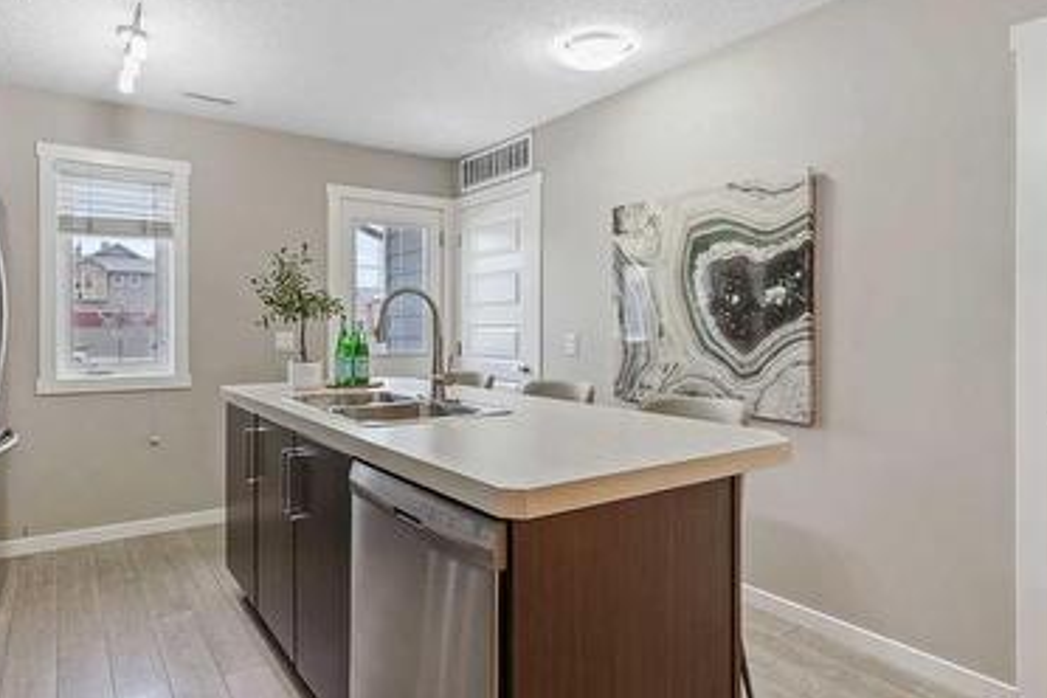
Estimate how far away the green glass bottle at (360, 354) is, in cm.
262.9
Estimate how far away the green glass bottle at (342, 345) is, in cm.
262.3
